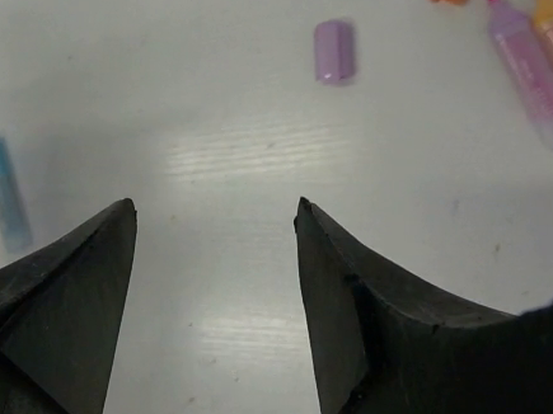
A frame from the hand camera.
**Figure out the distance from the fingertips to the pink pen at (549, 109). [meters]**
0.251

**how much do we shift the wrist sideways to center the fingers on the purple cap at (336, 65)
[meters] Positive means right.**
+0.075

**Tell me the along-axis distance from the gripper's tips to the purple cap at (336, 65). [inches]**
7.2

